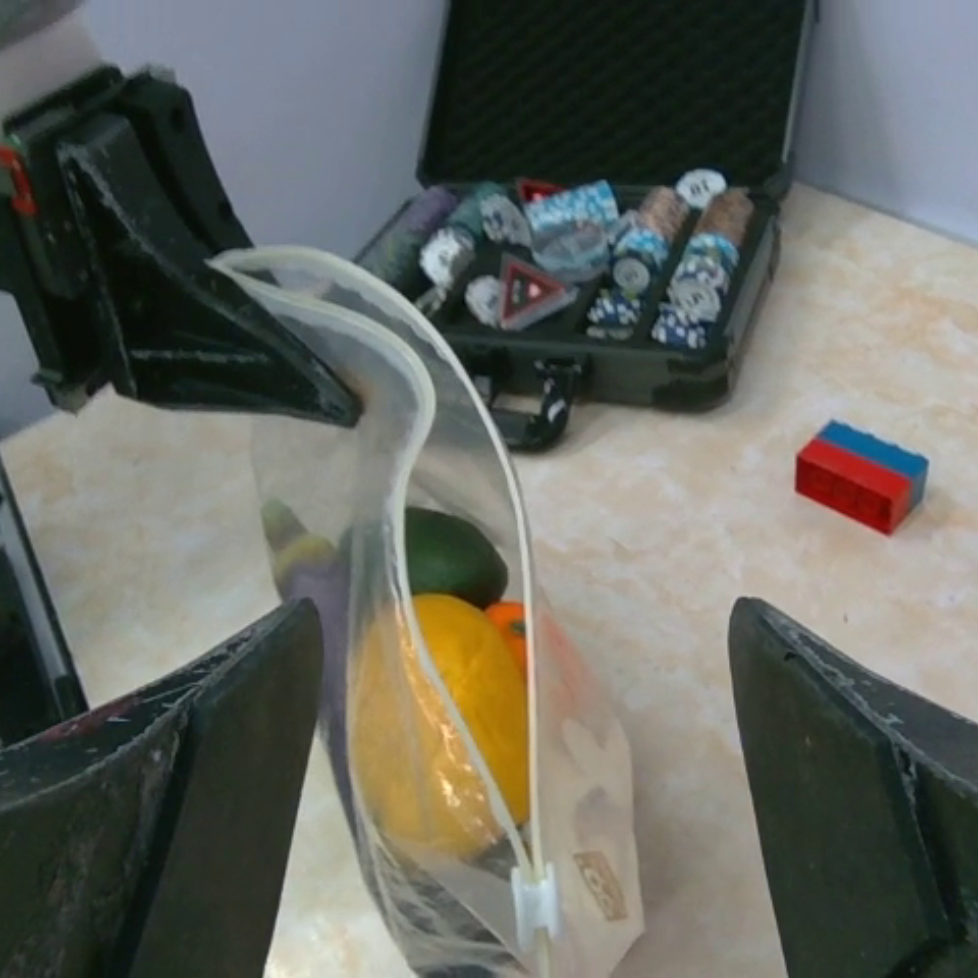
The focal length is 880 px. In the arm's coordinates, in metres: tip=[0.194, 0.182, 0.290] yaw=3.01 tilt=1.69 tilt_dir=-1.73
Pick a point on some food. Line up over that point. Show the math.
Food: at (414, 773)
Spot straight below the gripper: below the image
Offset right in the image ≈ -0.055 m
Offset up in the image ≈ 0.043 m
Image right, in the arm's axes = (cos(yaw), sin(yaw)) = (cos(3.01), sin(3.01)) = (-0.991, 0.131)
Image up, in the arm's axes = (-sin(yaw), cos(yaw)) = (-0.131, -0.991)
Move = offset right · image right + offset up · image up = -0.055 · (-0.991, 0.131) + 0.043 · (-0.131, -0.991) = (0.049, -0.050) m
New position = tip + move = (0.194, 0.182) + (0.049, -0.050) = (0.243, 0.132) m
Length of the move = √(0.049² + (-0.050)²) = 0.070 m
Already lined up (within 0.02 m)? 0.070 ≥ 0.02, so no
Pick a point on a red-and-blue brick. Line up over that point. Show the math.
Red-and-blue brick: at (858, 473)
Spot straight below the gripper: below the image
Offset right in the image ≈ 0.146 m
Offset up in the image ≈ 0.279 m
Image right, in the arm's axes = (cos(yaw), sin(yaw)) = (cos(3.01), sin(3.01)) = (-0.991, 0.131)
Image up, in the arm's axes = (-sin(yaw), cos(yaw)) = (-0.131, -0.991)
Move = offset right · image right + offset up · image up = 0.146 · (-0.991, 0.131) + 0.279 · (-0.131, -0.991) = (-0.181, -0.257) m
New position = tip + move = (0.194, 0.182) + (-0.181, -0.257) = (0.013, -0.075) m
Length of the move = √((-0.181)² + (-0.257)²) = 0.314 m
Already lined up (within 0.02 m)? 0.314 ≥ 0.02, so no
